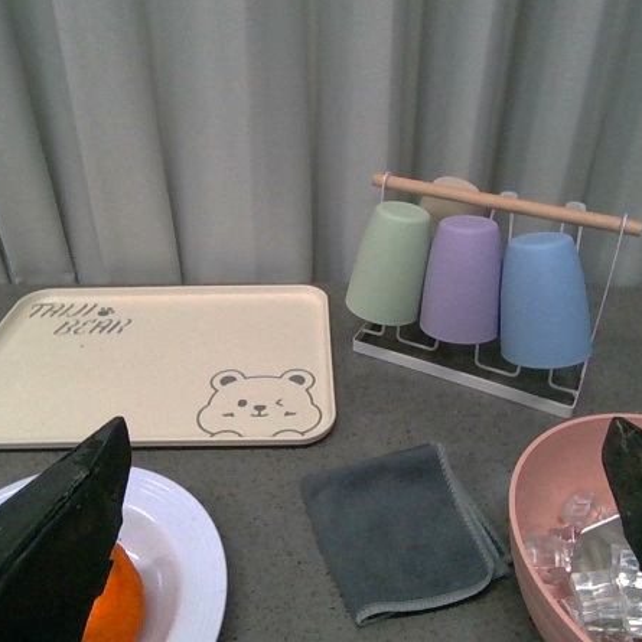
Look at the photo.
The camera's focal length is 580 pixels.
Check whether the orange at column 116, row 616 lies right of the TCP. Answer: No.
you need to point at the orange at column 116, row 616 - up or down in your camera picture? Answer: Down.
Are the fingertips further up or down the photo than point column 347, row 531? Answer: Up.
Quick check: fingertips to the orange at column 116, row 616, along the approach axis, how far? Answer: About 11.5 cm.
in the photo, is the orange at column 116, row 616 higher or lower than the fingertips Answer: Lower.
